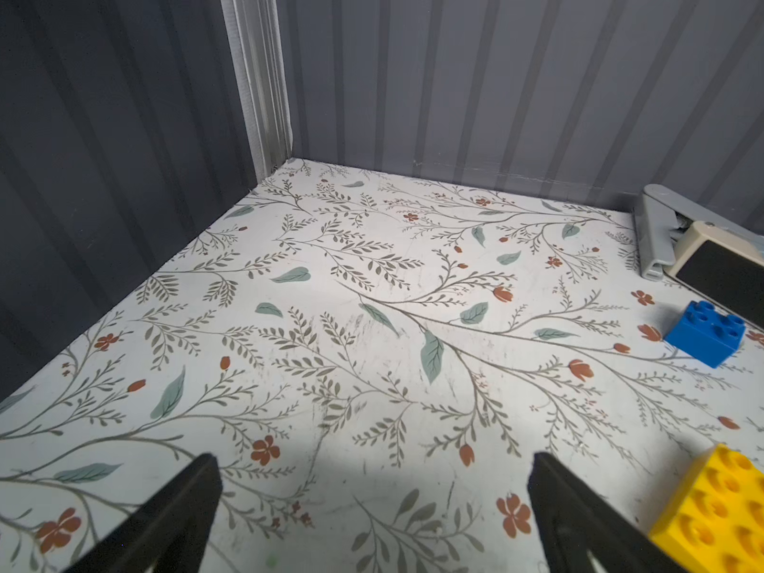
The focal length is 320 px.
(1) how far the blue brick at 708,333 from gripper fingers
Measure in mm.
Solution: 258 mm
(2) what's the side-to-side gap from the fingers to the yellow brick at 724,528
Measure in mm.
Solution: right by 153 mm
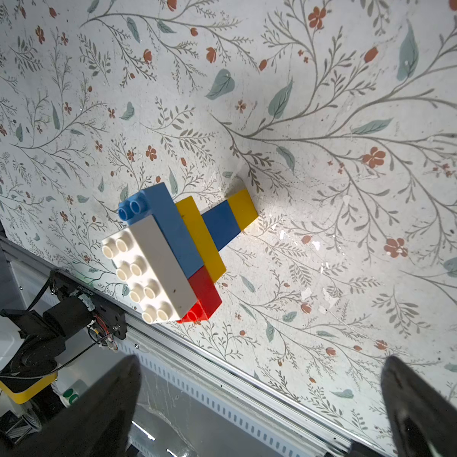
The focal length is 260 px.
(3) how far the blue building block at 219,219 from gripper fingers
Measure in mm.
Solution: 142 mm
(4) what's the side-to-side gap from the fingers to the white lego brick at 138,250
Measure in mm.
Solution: left by 77 mm
